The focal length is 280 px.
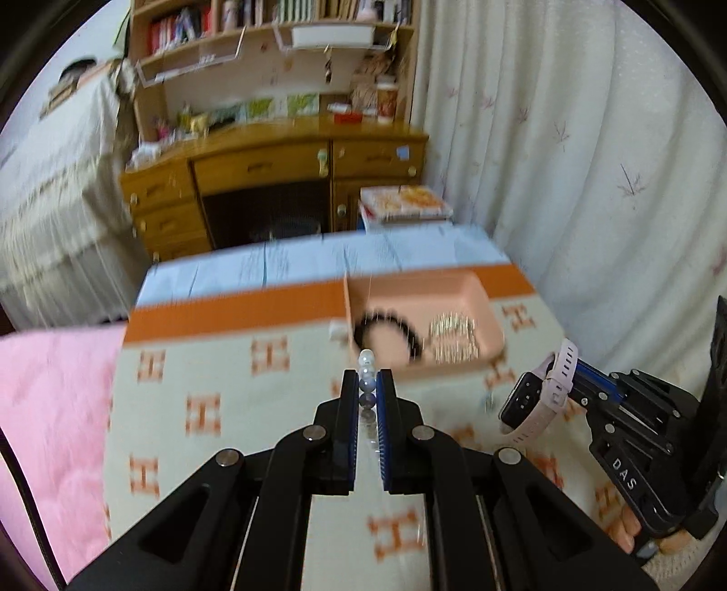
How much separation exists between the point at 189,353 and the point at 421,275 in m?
0.316

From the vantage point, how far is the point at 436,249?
0.467 meters

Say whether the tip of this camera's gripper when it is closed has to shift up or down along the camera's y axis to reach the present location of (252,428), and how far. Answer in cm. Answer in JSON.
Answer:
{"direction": "down", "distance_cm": 8.9}

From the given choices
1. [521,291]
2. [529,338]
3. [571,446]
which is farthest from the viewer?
[521,291]

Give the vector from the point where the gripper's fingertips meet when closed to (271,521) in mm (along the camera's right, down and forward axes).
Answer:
(-19, 11, -85)

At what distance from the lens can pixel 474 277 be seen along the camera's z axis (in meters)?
0.350

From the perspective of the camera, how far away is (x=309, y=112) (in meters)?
1.117

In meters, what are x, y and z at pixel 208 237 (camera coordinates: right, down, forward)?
(-0.612, -0.284, 0.969)

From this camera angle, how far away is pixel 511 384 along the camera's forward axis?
0.973 ft

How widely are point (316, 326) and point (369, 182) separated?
0.769 meters

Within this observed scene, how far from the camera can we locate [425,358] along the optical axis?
0.318 metres

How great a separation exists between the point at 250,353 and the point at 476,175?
0.797m

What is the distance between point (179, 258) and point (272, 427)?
1.060m

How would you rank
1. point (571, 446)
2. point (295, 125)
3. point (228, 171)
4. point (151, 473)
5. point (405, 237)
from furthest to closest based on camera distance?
1. point (295, 125)
2. point (228, 171)
3. point (405, 237)
4. point (571, 446)
5. point (151, 473)

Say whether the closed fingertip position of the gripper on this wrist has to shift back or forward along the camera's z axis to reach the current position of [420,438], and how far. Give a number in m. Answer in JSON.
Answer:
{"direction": "back", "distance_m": 0.054}

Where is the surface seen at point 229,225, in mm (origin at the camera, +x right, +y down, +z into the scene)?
(-603, -377, 1135)

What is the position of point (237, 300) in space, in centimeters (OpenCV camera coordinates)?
(-17.5, -1.1, 36.9)

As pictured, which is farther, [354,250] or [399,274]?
[354,250]

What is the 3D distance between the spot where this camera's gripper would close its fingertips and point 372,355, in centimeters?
1.3

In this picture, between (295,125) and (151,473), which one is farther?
(295,125)

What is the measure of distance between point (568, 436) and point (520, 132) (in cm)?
63.6

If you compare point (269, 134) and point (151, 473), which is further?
point (269, 134)

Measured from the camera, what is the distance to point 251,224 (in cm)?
124.5

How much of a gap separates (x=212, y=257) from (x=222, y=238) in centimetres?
75.2

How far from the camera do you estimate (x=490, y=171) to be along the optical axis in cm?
62.0

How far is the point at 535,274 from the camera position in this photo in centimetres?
54.3

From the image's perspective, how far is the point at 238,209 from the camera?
1.134 m
